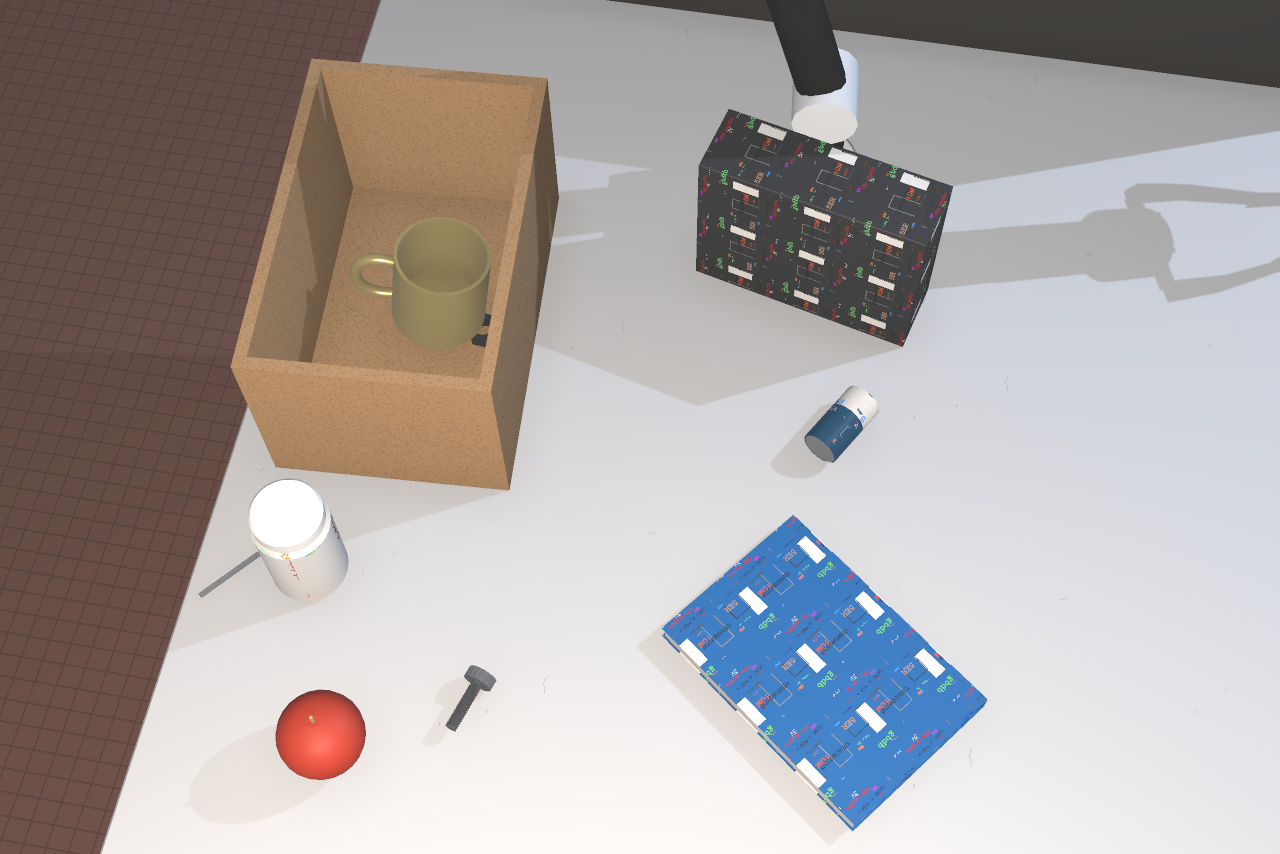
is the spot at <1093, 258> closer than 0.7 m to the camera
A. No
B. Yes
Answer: A
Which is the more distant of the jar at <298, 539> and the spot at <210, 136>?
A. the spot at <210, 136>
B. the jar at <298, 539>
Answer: A
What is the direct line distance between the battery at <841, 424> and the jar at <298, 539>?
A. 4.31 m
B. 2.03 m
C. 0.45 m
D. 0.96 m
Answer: C
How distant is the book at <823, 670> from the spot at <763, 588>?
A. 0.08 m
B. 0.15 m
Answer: A
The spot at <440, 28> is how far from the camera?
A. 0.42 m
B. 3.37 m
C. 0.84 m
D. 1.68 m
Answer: D
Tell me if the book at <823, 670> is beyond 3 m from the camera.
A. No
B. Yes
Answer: A
